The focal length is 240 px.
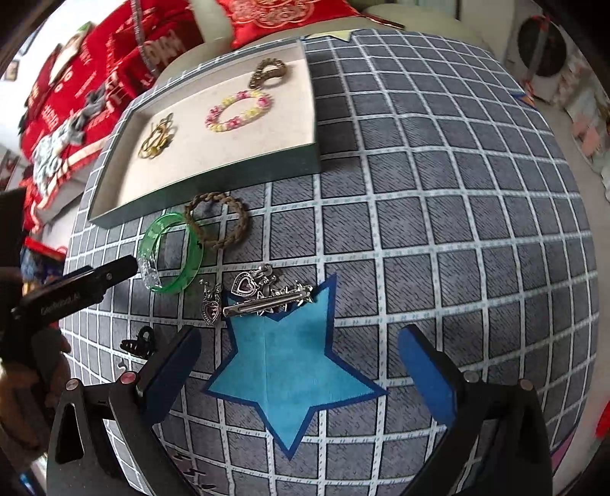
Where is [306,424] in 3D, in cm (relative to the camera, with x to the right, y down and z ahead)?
(0.5, 11.4, 13.4)

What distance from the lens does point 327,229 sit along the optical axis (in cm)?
16.4

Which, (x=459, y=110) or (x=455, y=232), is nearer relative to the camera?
(x=455, y=232)

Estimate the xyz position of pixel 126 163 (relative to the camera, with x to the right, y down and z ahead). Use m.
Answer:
(-0.258, -0.145, 0.258)

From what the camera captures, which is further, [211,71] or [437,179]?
[211,71]

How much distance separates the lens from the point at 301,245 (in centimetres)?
16.5

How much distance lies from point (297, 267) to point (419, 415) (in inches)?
5.41

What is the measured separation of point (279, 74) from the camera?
0.217 meters

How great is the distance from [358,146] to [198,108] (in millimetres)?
220

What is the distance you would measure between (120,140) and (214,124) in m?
0.186

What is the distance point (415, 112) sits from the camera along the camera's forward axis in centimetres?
17.1

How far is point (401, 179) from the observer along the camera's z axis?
6.25 inches

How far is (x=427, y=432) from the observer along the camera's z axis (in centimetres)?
11.2

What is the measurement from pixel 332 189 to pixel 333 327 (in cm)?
9.9

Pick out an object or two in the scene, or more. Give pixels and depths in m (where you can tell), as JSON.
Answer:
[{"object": "green bangle", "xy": [171, 253]}, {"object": "yellow hair tie", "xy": [156, 139]}, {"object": "brown coil tie", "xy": [268, 72]}, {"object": "blue star", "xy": [289, 366], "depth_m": 0.147}, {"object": "pink-and-yellow bead bracelet", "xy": [238, 111]}, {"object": "shallow tray", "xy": [213, 183], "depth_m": 0.178}]

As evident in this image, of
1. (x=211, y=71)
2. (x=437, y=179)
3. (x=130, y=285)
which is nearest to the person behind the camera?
(x=437, y=179)

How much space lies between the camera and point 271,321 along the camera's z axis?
158 millimetres

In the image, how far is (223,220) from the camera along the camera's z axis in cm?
18.7
